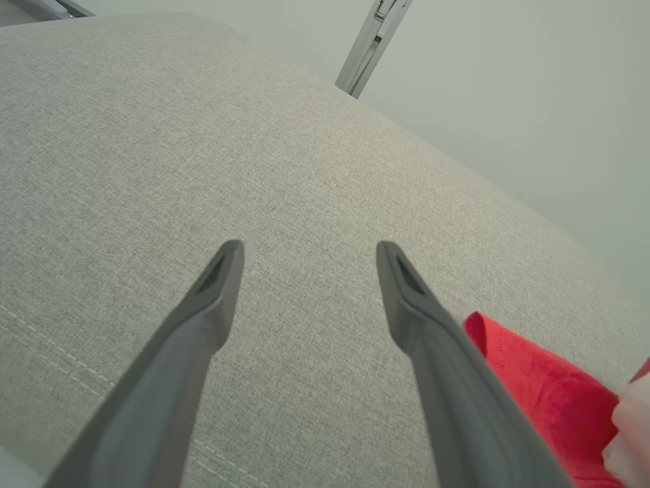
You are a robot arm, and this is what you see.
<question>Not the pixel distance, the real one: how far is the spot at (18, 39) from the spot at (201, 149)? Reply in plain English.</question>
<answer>Approximately 7.6 in.</answer>
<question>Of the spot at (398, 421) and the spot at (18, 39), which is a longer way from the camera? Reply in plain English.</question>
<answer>It's the spot at (18, 39).</answer>
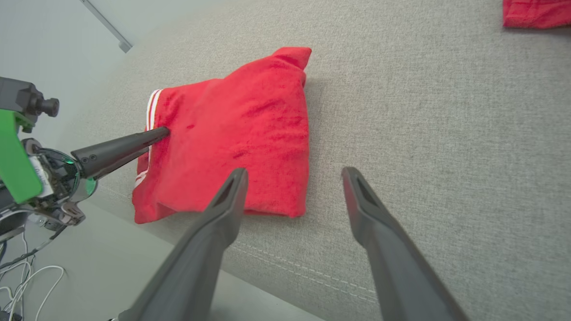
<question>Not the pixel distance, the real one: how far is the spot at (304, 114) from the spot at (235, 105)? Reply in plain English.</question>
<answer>Approximately 2.1 in.</answer>
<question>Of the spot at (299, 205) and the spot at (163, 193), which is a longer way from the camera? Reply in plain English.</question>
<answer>It's the spot at (163, 193).</answer>
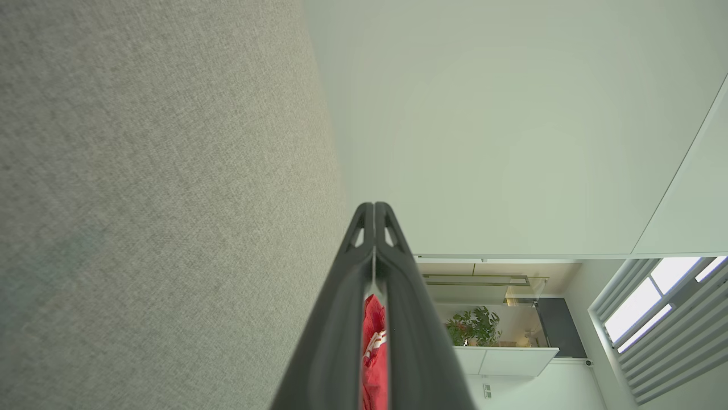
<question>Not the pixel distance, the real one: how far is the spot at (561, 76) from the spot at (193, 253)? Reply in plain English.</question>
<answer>Approximately 25.3 in.</answer>
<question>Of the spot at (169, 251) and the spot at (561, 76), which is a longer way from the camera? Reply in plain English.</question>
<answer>It's the spot at (561, 76).</answer>
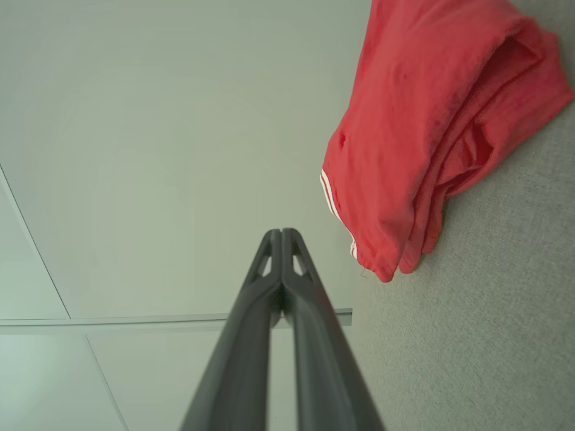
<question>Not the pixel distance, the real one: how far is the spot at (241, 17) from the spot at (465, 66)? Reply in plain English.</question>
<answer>Approximately 23.2 in.</answer>
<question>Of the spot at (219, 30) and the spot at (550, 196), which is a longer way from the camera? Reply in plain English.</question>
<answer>It's the spot at (219, 30).</answer>
